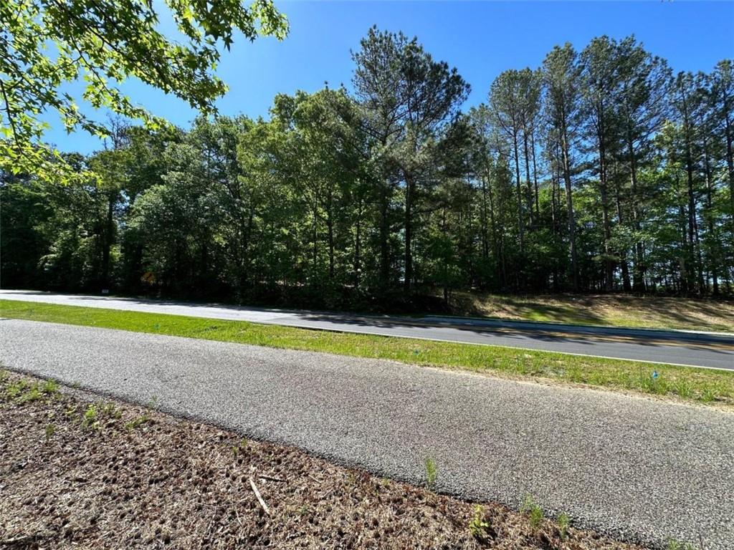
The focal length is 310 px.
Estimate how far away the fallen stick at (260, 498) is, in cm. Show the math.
Edge pixels: (249, 478), (269, 515)
True size ≈ 27.9 cm
Size in pixels = √((269 − 249)² + (515 − 478)²) = 42 px
Distance = focal length × true size / size in pixels = 310 × 27.9 / 42 = 205.9 cm
